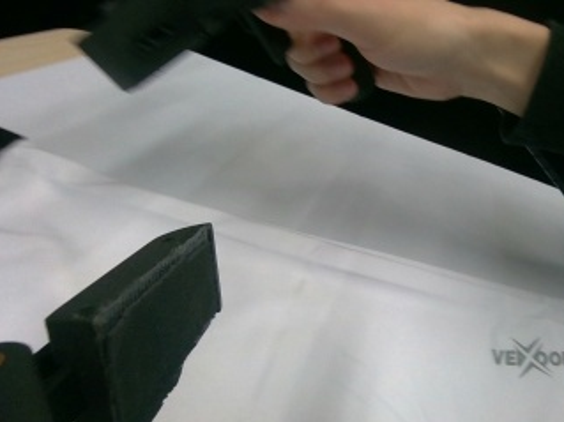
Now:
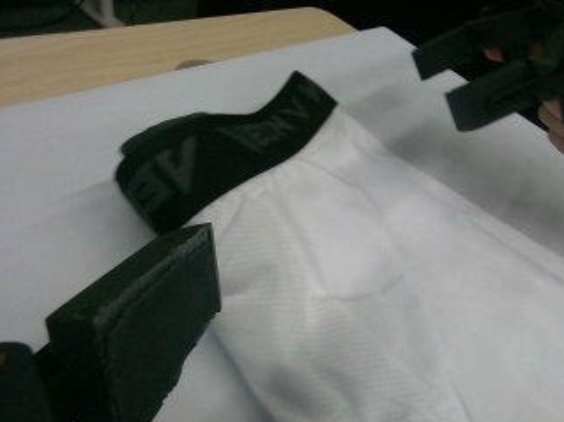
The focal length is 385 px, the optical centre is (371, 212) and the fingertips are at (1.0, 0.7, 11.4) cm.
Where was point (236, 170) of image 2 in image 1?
out of view
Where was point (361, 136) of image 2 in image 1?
[59, 170]
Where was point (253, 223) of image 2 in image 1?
out of view
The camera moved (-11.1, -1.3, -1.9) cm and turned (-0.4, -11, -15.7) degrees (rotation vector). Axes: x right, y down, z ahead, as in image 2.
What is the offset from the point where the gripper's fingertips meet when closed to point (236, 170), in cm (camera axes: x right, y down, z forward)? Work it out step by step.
In image 1: out of view, so can't triangulate
Estimated depth: about 17.2 cm
Right of the camera = (x - centre x) * depth / focal length = (236 - 371) * 17.2 / 385 = -6.0 cm
Down from the camera = (y - centre y) * depth / focal length = (170 - 212) * 17.2 / 385 = -1.9 cm
From the fingertips = (right, down, depth) - fingertips = (-6.0, -1.9, 17.2) - (1.0, 0.7, 11.4) = (-7.0, -2.6, 5.8) cm
If I closed now, would that point be between the fingertips? no
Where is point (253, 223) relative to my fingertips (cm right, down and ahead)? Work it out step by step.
In image 1: out of view, so can't triangulate
Estimated depth: about 16.8 cm
Right of the camera = (x - centre x) * depth / focal length = (253 - 371) * 16.8 / 385 = -5.1 cm
Down from the camera = (y - centre y) * depth / focal length = (223 - 212) * 16.8 / 385 = 0.5 cm
From the fingertips = (right, down, depth) - fingertips = (-5.1, 0.5, 16.8) - (1.0, 0.7, 11.4) = (-6.1, -0.2, 5.4) cm
If I closed now, would that point be between the fingertips? no
